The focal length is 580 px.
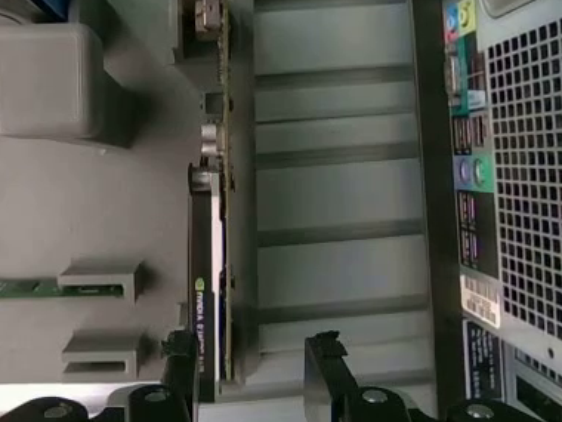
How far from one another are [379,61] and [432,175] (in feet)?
0.209

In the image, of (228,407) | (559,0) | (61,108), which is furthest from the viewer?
(228,407)

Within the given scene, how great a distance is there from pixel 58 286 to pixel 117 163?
0.066m

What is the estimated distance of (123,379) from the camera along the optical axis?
0.890 feet

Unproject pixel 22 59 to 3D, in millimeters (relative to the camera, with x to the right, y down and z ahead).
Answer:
(-66, -39, 142)

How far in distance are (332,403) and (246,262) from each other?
0.180 m

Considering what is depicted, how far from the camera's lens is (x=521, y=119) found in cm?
22.8

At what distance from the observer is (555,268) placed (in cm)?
21.8

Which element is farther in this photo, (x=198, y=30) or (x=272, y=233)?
(x=272, y=233)

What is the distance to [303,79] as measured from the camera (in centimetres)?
29.6

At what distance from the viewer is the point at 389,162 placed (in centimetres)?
30.4

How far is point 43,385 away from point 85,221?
89mm

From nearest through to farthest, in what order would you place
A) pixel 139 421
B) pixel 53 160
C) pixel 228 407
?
pixel 139 421
pixel 53 160
pixel 228 407

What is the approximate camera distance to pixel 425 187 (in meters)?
0.290

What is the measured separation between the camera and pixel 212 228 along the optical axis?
0.215m

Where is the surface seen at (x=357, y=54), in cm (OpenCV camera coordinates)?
(3.8, -8.0, 29.8)

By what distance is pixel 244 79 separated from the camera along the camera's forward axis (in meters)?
0.287

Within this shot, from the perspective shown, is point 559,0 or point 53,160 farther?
point 53,160

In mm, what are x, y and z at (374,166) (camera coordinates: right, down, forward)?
(47, -23, 304)

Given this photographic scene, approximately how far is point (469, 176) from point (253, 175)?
101 millimetres

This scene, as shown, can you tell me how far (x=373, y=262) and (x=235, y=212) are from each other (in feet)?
0.250

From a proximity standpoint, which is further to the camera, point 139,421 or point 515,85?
point 515,85

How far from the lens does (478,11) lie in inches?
9.86
